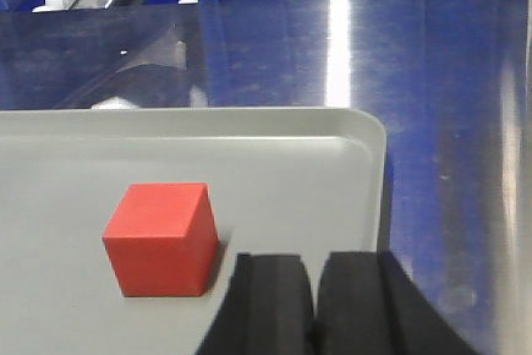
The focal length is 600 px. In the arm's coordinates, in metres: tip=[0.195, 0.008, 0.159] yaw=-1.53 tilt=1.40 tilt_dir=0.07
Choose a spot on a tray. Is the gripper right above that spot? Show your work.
Tray: pixel (38, 353)
Where the gripper would land: (315, 279)
Offset right in the picture ≈ -0.128 m
Offset up in the picture ≈ 0.077 m, ignoring height (the point only appears below the landing spot because of the viewpoint)
Picture right, in the arm's axes = (cos(yaw), sin(yaw)) = (cos(-1.53), sin(-1.53)) = (0.041, -0.999)
Picture up, in the arm's axes = (-sin(yaw), cos(yaw)) = (0.999, 0.041)
Move = offset right · picture right + offset up · picture up = -0.128 · (0.041, -0.999) + 0.077 · (0.999, 0.041) = (0.072, 0.131) m
Target = tip + move = (0.195, 0.008) + (0.072, 0.131) = (0.267, 0.139) m
Distance to move = √(0.072² + 0.131²) = 0.149 m
Lined up (within 0.02 m)? 0.149 ≥ 0.02, so no
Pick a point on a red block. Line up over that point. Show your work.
Red block: pixel (160, 241)
Where the gripper would land: (315, 279)
Offset right in the picture ≈ -0.074 m
Offset up in the picture ≈ 0.100 m
Picture right, in the arm's axes = (cos(yaw), sin(yaw)) = (cos(-1.53), sin(-1.53)) = (0.041, -0.999)
Picture up, in the arm's axes = (-sin(yaw), cos(yaw)) = (0.999, 0.041)
Move = offset right · picture right + offset up · picture up = -0.074 · (0.041, -0.999) + 0.100 · (0.999, 0.041) = (0.097, 0.078) m
Target = tip + move = (0.195, 0.008) + (0.097, 0.078) = (0.292, 0.086) m
Distance to move = √(0.097² + 0.078²) = 0.124 m
Lined up already (within 0.02 m)? 0.124 ≥ 0.02, so no
